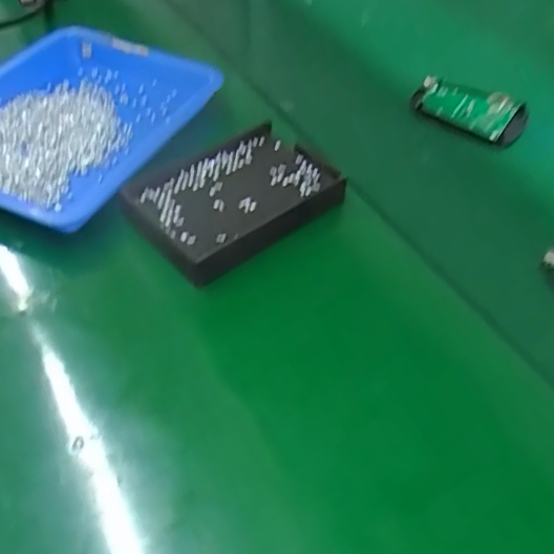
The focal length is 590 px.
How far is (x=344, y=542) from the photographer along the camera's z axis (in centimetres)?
27.8

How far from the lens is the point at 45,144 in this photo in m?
0.459

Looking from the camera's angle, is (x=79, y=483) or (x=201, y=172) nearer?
(x=79, y=483)

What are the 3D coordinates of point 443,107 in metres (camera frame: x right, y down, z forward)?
(0.145, -0.148, 0.512)

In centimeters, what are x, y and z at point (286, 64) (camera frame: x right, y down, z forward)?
(2.0, -42.8, 118.0)

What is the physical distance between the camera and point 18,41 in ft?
1.839

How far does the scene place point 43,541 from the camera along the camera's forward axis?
0.894 feet

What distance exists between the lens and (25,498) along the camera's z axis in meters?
0.282

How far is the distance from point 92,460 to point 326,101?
3.496ft

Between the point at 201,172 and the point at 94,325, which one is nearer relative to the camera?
the point at 94,325

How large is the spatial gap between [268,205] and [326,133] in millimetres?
921

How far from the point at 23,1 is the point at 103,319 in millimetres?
472

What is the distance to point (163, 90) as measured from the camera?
1.706 feet

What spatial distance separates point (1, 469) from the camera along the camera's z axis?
0.953 feet

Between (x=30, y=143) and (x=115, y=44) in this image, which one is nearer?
(x=30, y=143)

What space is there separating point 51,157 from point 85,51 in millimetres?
149

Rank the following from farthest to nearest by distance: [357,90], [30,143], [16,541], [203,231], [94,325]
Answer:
[357,90], [30,143], [203,231], [94,325], [16,541]

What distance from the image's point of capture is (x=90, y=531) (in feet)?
0.908

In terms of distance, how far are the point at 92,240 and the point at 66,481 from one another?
0.172m

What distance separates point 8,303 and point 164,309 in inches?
3.79

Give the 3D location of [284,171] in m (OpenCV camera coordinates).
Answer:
(0.006, -0.078, 0.434)

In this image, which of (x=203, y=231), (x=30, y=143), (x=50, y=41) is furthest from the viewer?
(x=50, y=41)

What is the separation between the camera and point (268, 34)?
1.135 meters
